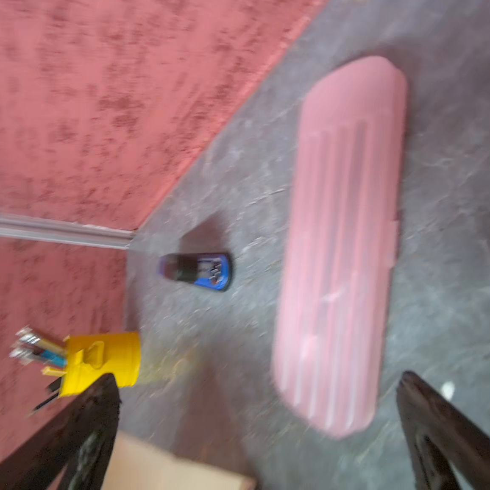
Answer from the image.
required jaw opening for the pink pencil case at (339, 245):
0.081 meters
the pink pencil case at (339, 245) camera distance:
0.188 meters
